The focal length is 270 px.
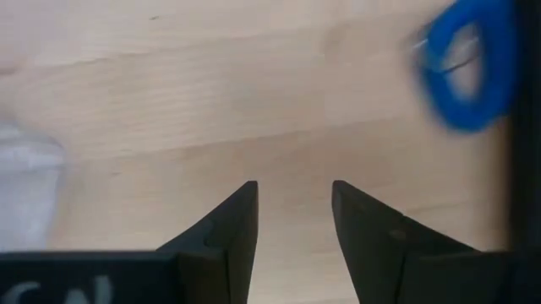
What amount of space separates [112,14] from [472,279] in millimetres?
148

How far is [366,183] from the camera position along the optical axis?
130 mm

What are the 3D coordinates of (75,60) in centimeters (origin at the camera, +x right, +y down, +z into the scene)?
(-8.8, -4.2, 12.2)

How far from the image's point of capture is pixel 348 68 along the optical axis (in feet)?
0.394

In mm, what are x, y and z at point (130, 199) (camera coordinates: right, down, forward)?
(-69, 23, 134)

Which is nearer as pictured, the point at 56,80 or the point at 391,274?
the point at 391,274

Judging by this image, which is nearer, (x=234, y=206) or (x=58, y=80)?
(x=234, y=206)

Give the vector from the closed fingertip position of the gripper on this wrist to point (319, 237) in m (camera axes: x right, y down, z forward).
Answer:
(0.013, 0.023, 0.026)

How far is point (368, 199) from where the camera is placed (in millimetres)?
84

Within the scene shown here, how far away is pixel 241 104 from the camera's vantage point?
0.124 m

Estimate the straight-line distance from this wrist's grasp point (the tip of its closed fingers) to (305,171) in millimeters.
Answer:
23

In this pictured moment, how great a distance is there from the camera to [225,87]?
123mm

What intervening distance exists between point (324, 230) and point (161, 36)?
0.117 metres

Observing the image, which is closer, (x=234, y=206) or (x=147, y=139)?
(x=234, y=206)

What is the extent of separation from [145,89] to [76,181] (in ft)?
0.194

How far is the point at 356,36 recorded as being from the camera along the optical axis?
0.117 m

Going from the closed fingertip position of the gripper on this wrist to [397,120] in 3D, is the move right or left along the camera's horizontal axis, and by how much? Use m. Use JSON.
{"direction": "right", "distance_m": 0.047}

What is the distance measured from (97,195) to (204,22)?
0.098m

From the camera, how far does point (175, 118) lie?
0.126 meters

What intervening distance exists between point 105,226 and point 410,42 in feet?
0.553

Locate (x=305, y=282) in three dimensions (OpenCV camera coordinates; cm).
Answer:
(1.8, 6.6, 14.0)

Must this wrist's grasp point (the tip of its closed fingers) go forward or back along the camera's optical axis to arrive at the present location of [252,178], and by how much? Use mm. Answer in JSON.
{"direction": "forward", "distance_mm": 21}

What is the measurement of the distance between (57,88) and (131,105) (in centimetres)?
3.5

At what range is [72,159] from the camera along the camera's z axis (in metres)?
0.132

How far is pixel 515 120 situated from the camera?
0.121 meters
